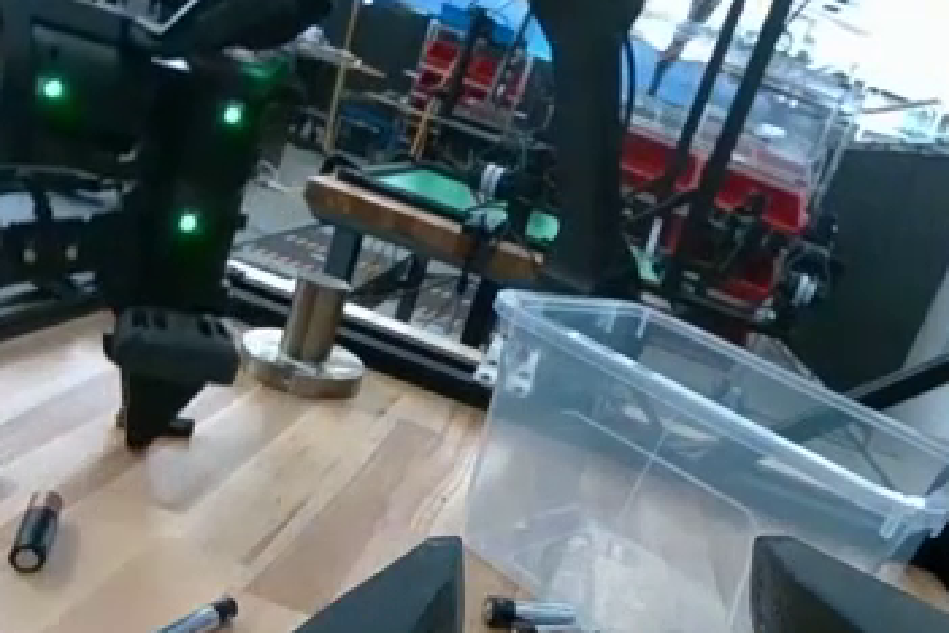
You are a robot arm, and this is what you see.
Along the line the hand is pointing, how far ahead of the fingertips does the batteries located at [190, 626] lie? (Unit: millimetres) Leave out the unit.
218
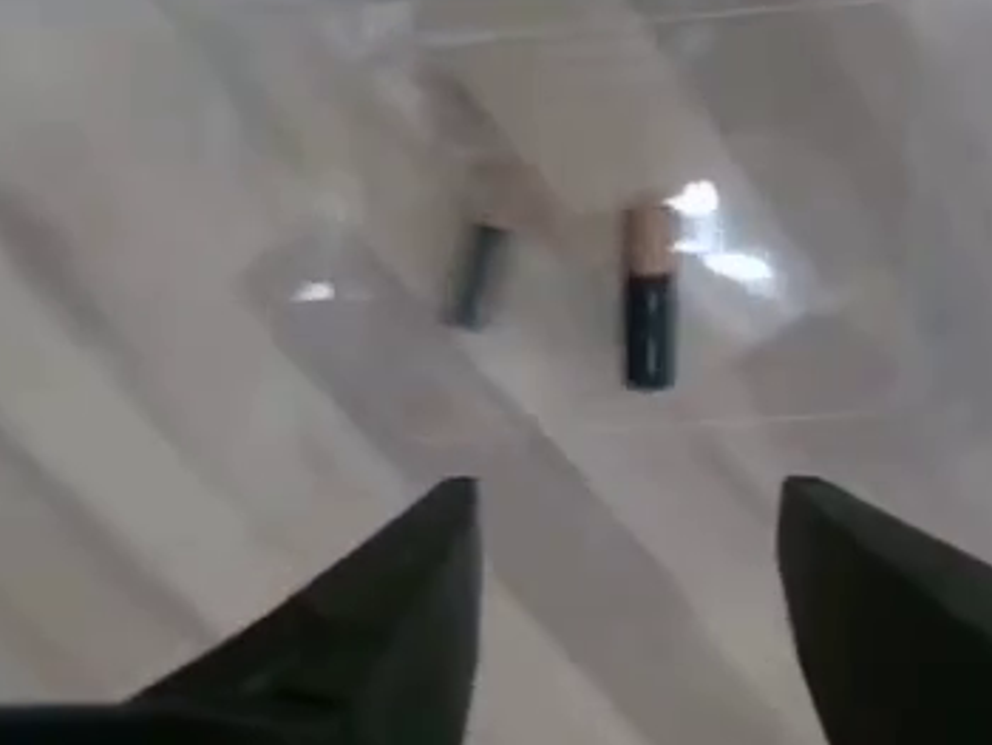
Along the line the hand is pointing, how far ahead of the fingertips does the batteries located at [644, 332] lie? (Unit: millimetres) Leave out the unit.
149
